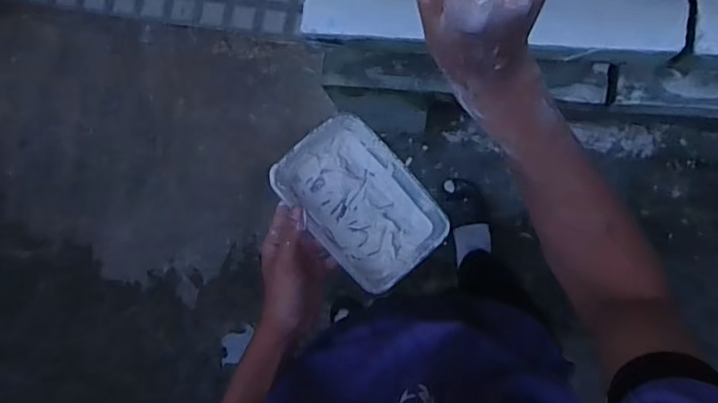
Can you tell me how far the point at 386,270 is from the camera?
22.88 inches

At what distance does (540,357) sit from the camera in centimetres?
56.8

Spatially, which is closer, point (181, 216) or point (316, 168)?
point (316, 168)

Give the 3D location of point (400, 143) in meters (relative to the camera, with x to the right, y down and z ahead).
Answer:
(0.118, -0.166, 1.563)

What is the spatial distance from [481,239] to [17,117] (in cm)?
147.7

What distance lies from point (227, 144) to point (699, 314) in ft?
4.619

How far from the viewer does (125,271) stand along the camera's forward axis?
64.72 inches

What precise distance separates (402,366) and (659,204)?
1.274m

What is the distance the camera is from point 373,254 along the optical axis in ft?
1.920

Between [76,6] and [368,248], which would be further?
[76,6]

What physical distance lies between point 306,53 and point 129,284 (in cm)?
87.1

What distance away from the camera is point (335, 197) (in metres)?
0.587

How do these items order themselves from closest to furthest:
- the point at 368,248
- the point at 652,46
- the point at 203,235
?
the point at 368,248
the point at 652,46
the point at 203,235

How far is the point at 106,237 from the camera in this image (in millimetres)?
1650

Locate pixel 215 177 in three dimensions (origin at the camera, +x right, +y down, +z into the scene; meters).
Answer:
(-0.426, -0.073, 1.631)

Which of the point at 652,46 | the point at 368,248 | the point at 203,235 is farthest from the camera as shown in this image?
the point at 203,235

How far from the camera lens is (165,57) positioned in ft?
5.577

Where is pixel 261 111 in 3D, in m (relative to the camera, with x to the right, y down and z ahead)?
(-0.295, -0.273, 1.659)

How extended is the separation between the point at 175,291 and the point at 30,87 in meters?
0.796

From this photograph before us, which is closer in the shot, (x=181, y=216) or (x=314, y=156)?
(x=314, y=156)

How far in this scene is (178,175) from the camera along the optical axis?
1631 mm

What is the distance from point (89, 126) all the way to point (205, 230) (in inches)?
21.97

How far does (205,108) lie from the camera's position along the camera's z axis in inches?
65.58
